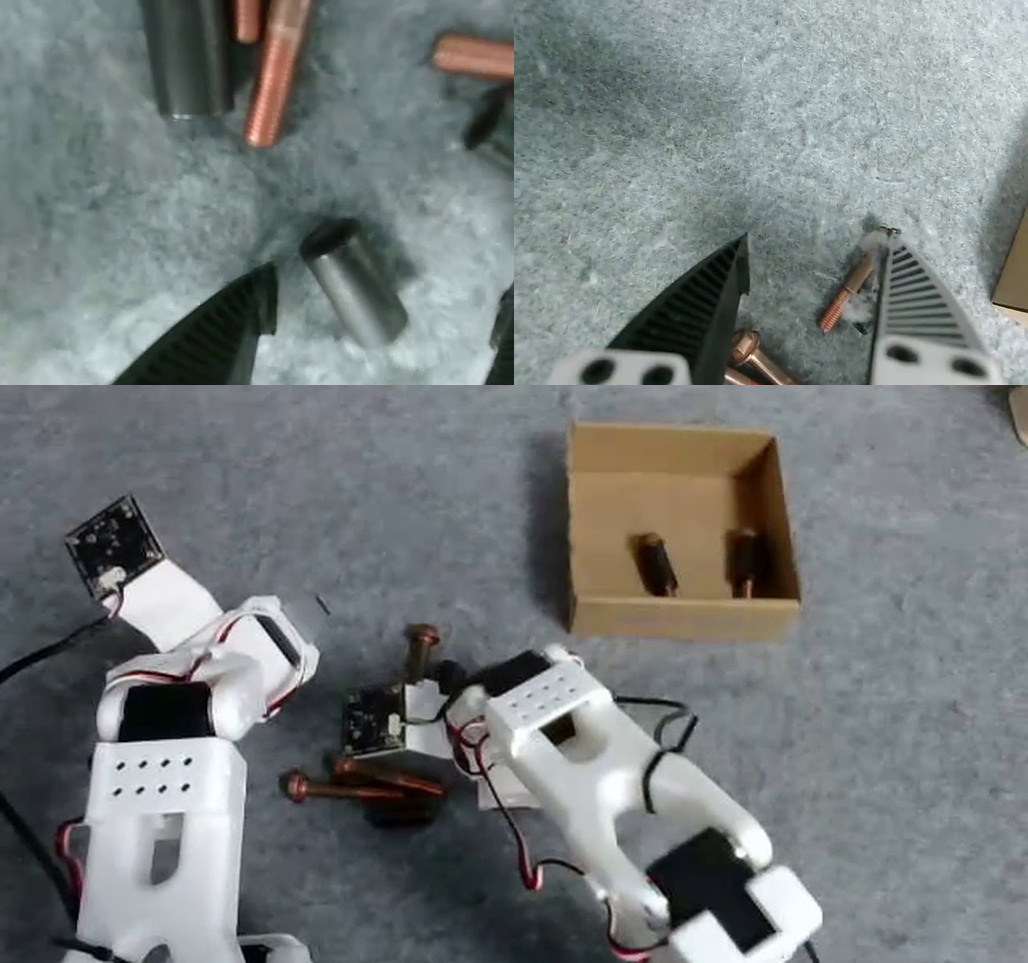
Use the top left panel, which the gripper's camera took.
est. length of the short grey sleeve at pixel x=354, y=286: 4 cm
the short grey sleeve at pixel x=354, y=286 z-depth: 12 cm
